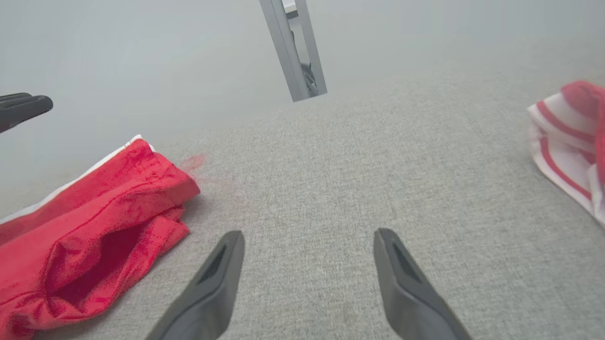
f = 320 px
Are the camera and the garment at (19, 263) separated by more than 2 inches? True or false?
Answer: True
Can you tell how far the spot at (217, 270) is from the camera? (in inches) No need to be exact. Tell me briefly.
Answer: Roughly 3 inches from the viewpoint.
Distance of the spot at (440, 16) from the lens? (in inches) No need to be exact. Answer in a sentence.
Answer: I'd say 22 inches.
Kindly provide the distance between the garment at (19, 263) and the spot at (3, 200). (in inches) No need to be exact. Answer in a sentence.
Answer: The distance is about 12 inches.
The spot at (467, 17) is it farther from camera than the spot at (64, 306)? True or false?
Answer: True
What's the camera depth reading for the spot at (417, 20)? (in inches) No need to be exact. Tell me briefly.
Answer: 22 inches from the camera.
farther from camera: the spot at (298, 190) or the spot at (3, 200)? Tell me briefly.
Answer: The spot at (3, 200), by depth.
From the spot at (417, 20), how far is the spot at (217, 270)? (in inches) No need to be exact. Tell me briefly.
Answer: About 24 inches, straight-line.
